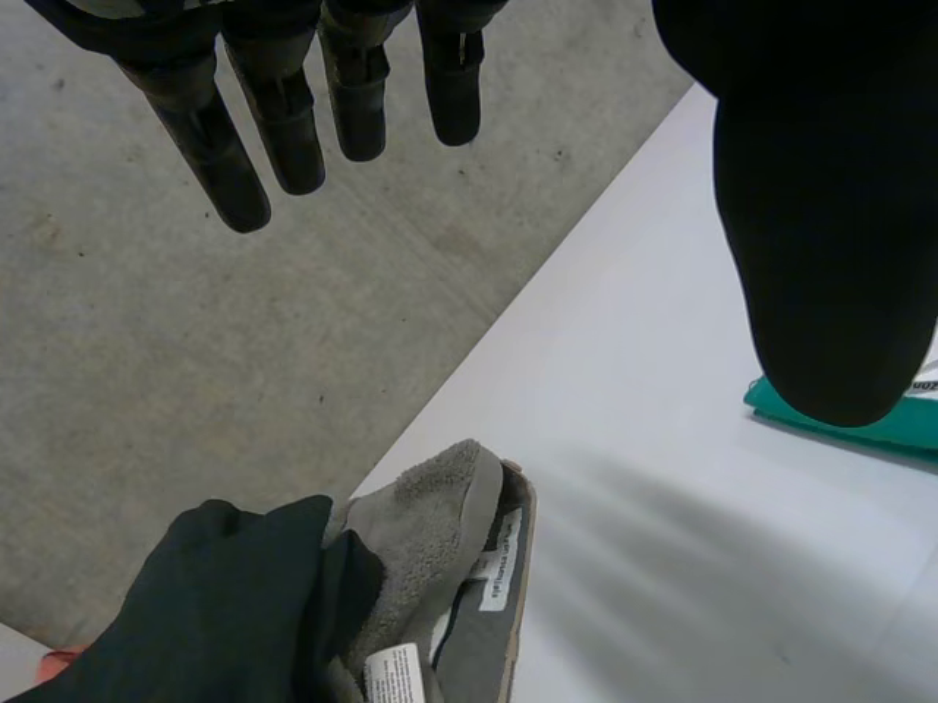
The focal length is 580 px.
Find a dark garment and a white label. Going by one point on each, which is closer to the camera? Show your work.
Dark garment: at (239, 611), depth ~ 24.1 cm
White label: at (392, 670), depth ~ 27.8 cm
Compare the depths: 24.1 < 27.8
Closer to the camera: dark garment
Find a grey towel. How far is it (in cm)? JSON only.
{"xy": [425, 523], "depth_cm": 33.5}
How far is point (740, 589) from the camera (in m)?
0.23
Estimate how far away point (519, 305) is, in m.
0.69
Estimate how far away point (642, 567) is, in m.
0.27
